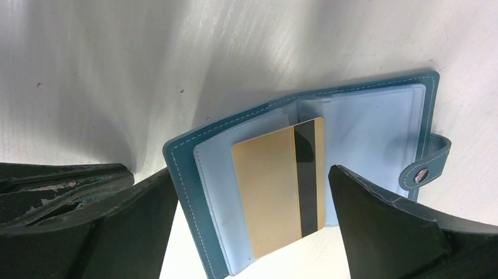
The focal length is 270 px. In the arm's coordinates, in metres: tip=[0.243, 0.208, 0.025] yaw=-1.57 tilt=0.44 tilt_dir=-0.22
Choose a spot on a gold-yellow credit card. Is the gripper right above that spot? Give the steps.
Gold-yellow credit card: pixel (277, 159)
Going straight down, the gripper lands at: (254, 170)
Gap right in the picture ~ 0.012 m
Gap up in the picture ~ 0.011 m
Picture right, in the arm's axes = (cos(yaw), sin(yaw)) = (cos(-1.57), sin(-1.57)) = (0.001, -1.000)
Picture up, in the arm's axes = (-sin(yaw), cos(yaw)) = (1.000, 0.001)
Move = gap right * picture right + gap up * picture up = 0.012 * (0.001, -1.000) + 0.011 * (1.000, 0.001) = (0.011, -0.012) m
New position = tip + move = (0.243, 0.208) + (0.011, -0.012) = (0.254, 0.196) m
Length of the move = sqrt(0.011**2 + (-0.012)**2) = 0.016 m
Lined up (within 0.02 m)? 0.016 < 0.02, so yes
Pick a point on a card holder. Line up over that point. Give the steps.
Card holder: pixel (375, 113)
Going straight down, the gripper lands at: (254, 170)
Gap right in the picture ~ 0.069 m
Gap up in the picture ~ 0.028 m
Picture right, in the arm's axes = (cos(yaw), sin(yaw)) = (cos(-1.57), sin(-1.57)) = (0.001, -1.000)
Picture up, in the arm's axes = (-sin(yaw), cos(yaw)) = (1.000, 0.001)
Move = gap right * picture right + gap up * picture up = 0.069 * (0.001, -1.000) + 0.028 * (1.000, 0.001) = (0.028, -0.069) m
New position = tip + move = (0.243, 0.208) + (0.028, -0.069) = (0.271, 0.139) m
Length of the move = sqrt(0.028**2 + (-0.069)**2) = 0.074 m
Lined up before moving (within 0.02 m)? 0.074 >= 0.02, so no
